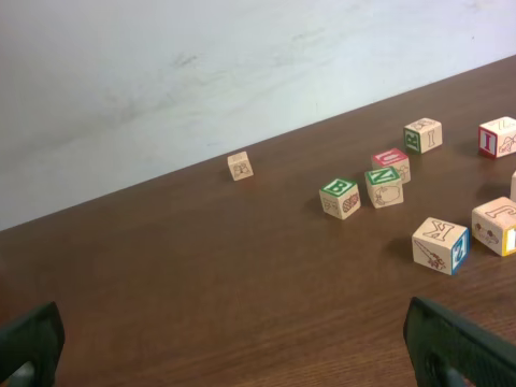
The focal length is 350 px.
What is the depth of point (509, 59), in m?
0.574
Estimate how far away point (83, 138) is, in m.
0.602
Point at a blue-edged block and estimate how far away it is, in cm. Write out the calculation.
Position in the image: (442, 246)
Endpoints: (412, 235), (467, 254)
Apparent size = sqrt((467 - 412)^2 + (254 - 235)^2) = 58 px
Physical size: about 4.4 cm
Distance from the camera = focal length * physical size / apparent size = 350 * 4.4 / 58 = 26.6 cm
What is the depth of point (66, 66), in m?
0.544
